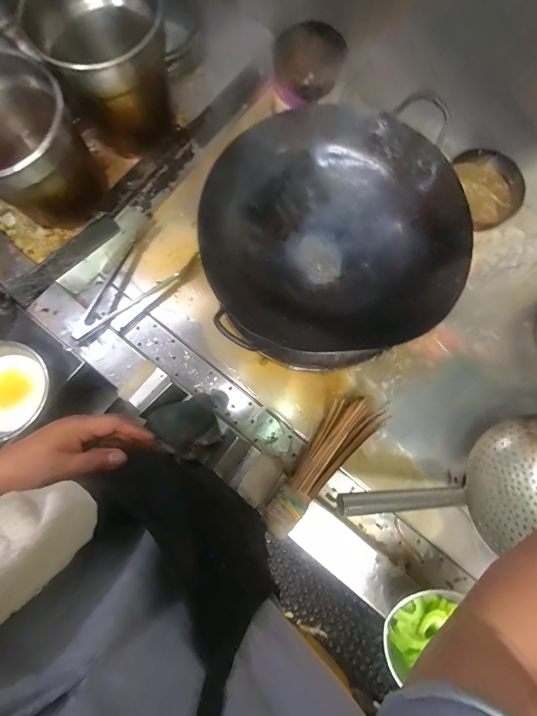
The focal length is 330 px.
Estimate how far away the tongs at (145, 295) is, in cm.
67.7
